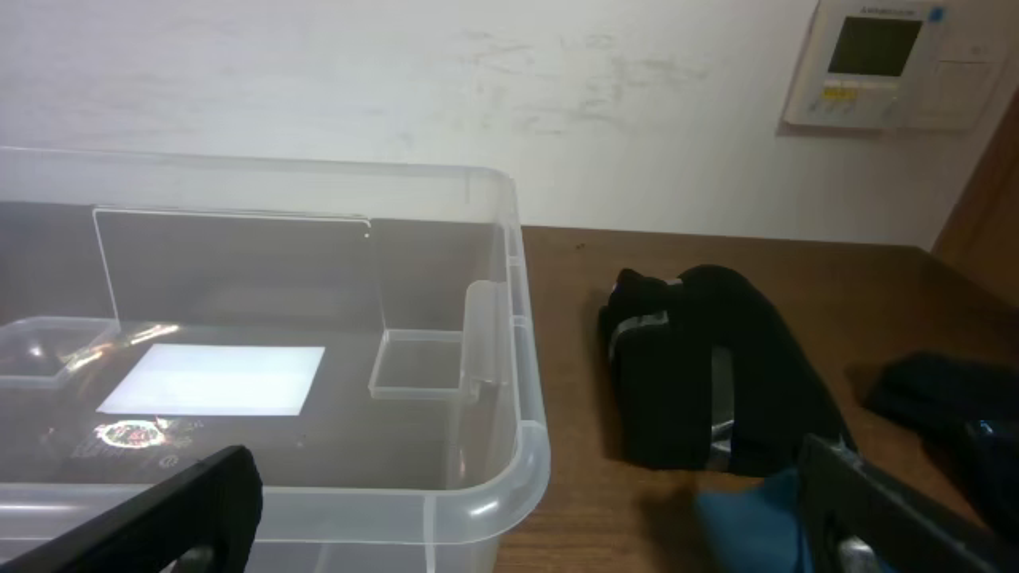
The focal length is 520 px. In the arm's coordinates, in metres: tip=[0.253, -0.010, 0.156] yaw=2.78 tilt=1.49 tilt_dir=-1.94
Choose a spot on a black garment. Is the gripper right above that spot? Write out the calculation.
Black garment: pixel (720, 312)
Going straight down, the gripper lands: below the picture
Offset right in the picture ≈ 0.163 m
Offset up in the picture ≈ 0.251 m
Picture right, in the arm's axes = (cos(yaw), sin(yaw)) = (cos(2.78), sin(2.78)) = (-0.935, 0.354)
Picture up, in the arm's axes = (-sin(yaw), cos(yaw)) = (-0.354, -0.935)
Move = offset right × picture right + offset up × picture up = 0.163 × (-0.935, 0.354) + 0.251 × (-0.354, -0.935) = (-0.241, -0.177) m
New position = tip + move = (0.253, -0.010) + (-0.241, -0.177) = (0.012, -0.187) m
Length of the move = √((-0.241)² + (-0.177)²) = 0.299 m
Lined up (within 0.02 m)? 0.299 ≥ 0.02, so no
